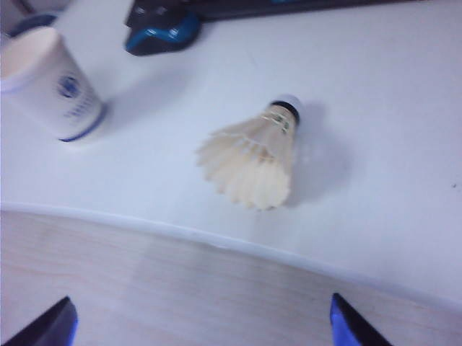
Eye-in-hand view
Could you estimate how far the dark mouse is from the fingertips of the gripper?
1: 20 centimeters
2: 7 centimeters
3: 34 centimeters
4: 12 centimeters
3
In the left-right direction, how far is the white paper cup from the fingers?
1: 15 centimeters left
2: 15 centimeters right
1
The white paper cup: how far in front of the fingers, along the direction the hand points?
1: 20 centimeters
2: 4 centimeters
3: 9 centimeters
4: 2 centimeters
1
